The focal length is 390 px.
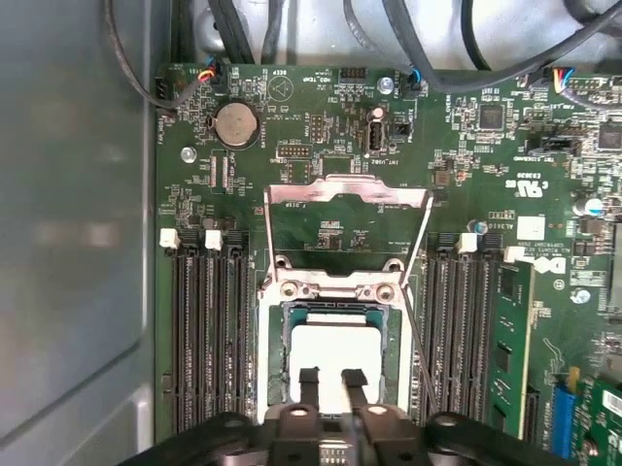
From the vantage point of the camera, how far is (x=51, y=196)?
12.1cm

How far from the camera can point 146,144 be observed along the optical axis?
0.185 m

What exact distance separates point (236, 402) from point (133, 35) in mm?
181

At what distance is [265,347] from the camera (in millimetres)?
194

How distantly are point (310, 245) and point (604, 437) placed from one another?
0.155 meters

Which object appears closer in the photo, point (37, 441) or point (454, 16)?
point (37, 441)

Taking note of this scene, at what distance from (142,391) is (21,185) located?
0.406 feet

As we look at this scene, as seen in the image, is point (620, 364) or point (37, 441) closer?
point (37, 441)

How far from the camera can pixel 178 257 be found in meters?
0.188

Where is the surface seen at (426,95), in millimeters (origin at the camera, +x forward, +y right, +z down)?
(187, 56, -70)

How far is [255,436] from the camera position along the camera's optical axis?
98mm

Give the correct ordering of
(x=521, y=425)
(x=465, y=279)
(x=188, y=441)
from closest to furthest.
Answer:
1. (x=188, y=441)
2. (x=521, y=425)
3. (x=465, y=279)

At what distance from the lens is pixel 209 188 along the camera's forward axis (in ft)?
0.629

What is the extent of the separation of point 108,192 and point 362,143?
116 mm

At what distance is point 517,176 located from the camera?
189mm

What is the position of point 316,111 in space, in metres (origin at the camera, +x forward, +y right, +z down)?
(0.189, 0.003, -0.062)

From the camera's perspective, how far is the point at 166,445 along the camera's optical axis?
0.092 m

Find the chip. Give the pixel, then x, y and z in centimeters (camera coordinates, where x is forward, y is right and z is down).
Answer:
(330, 345), at (18.5, 1.0, 5.2)
